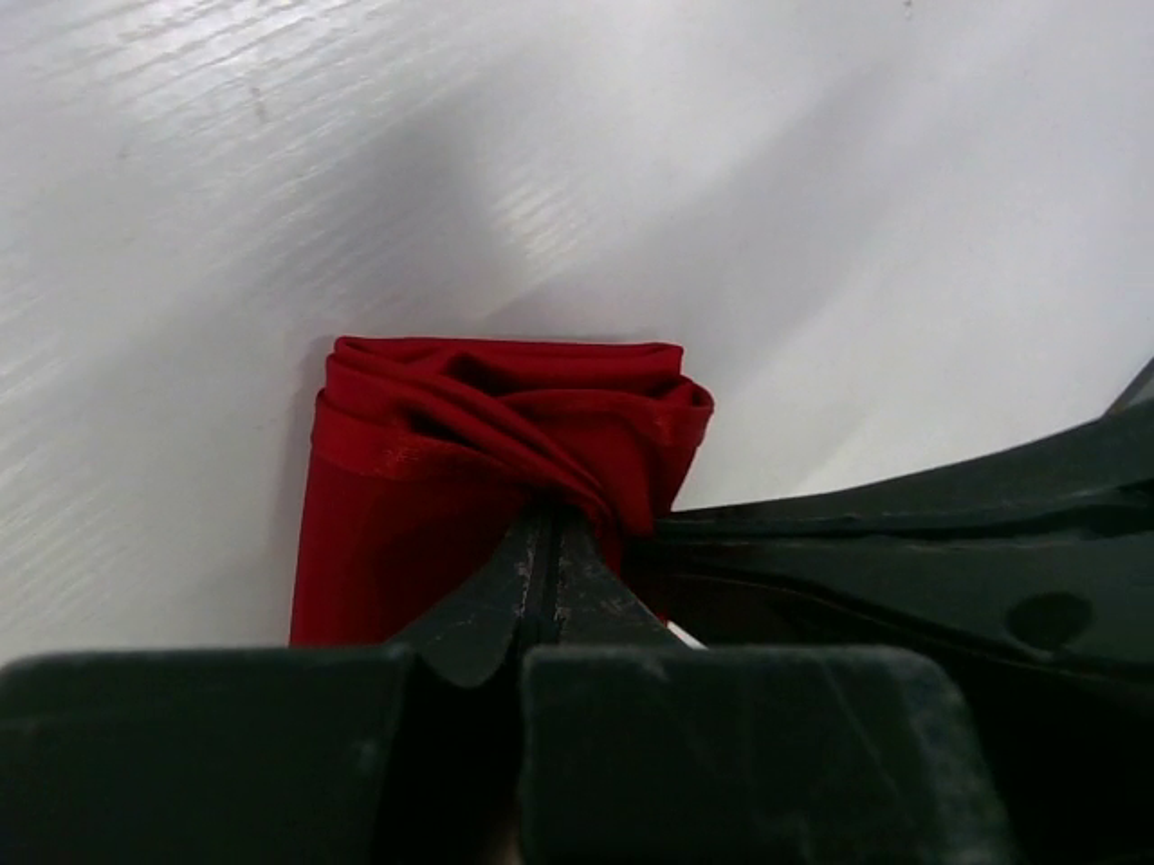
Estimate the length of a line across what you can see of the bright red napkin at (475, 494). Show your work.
Real size ≈ 6.8 cm
Edge pixels: (307, 490), (671, 499)
Size in the image = √((671 - 307)² + (499 - 490)²) = 364 px
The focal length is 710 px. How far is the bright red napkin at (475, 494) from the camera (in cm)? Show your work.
Distance from the camera = focal length × real size / size in the image = 710 × 6.8 / 364 = 13.3 cm
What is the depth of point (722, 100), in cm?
15.8
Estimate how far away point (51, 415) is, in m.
0.106
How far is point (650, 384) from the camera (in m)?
0.150
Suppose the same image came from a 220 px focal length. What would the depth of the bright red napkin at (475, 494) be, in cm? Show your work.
Distance from the camera = focal length × real size / size in the image = 220 × 6.8 / 364 = 4.1 cm
